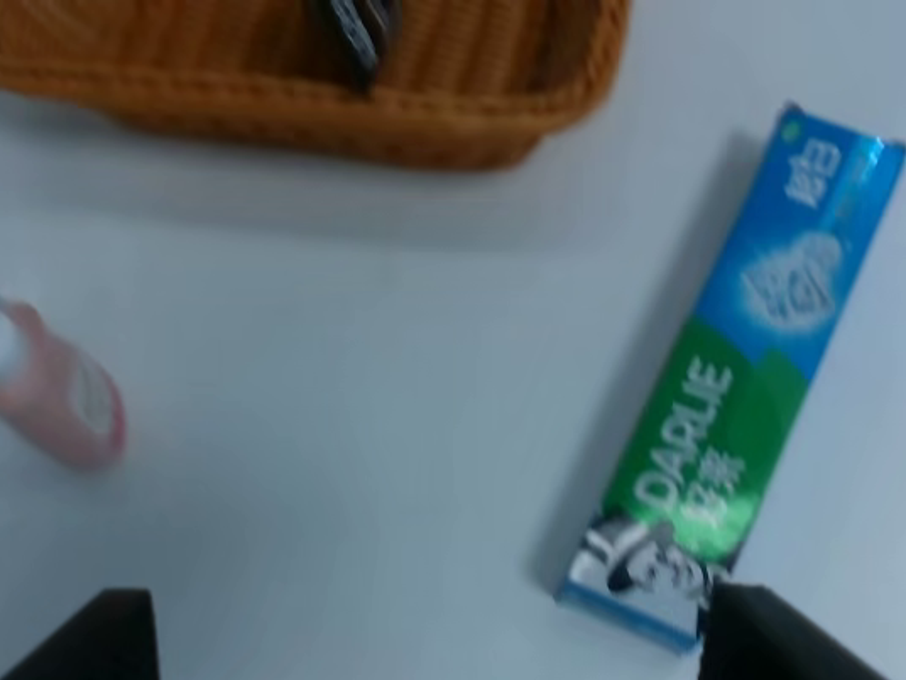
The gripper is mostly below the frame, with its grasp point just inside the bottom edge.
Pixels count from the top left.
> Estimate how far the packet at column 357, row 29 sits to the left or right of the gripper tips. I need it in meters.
About 0.020 m left, I think.
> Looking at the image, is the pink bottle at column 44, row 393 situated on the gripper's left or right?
Left, judging by the image.
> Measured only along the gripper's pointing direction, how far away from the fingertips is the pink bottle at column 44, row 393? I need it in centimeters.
25.9 cm in the pointing direction.
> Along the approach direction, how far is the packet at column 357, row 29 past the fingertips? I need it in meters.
0.346 m.
